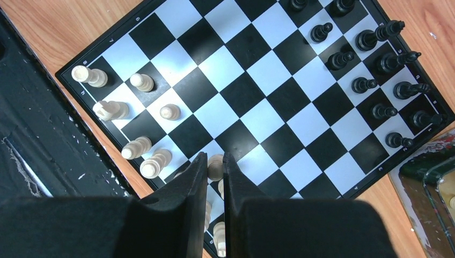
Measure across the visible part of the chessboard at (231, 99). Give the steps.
True span: about 35.7 cm
Edge pixels: (76, 99), (443, 99)
Span in the image = 443 - 76 = 367 px
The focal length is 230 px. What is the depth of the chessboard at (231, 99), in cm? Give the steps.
Distance from the camera = focal length * true span / span in the image = 230 * 35.7 / 367 = 22.4 cm
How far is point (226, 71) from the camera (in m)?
0.217
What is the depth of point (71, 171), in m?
0.234
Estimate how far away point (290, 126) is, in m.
0.224
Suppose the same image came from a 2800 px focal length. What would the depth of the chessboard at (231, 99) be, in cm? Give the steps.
Distance from the camera = focal length * true span / span in the image = 2800 * 35.7 / 367 = 272.4 cm
